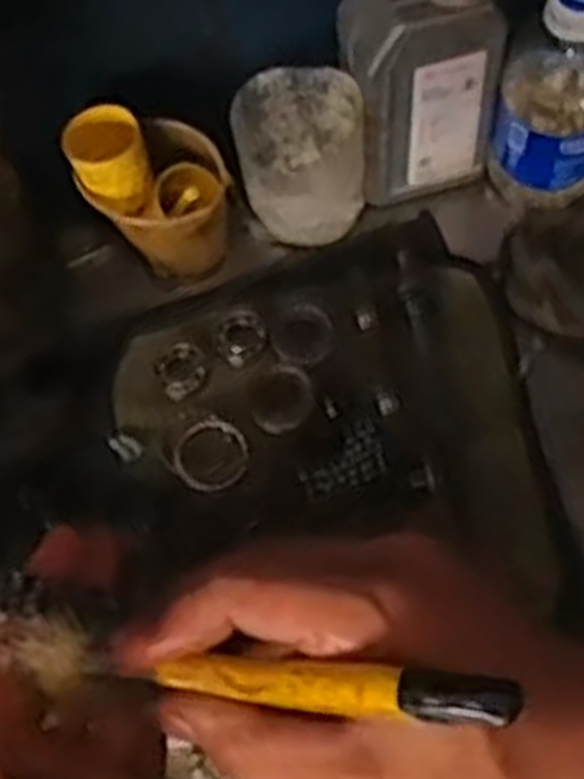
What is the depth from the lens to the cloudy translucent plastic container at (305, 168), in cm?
68.8
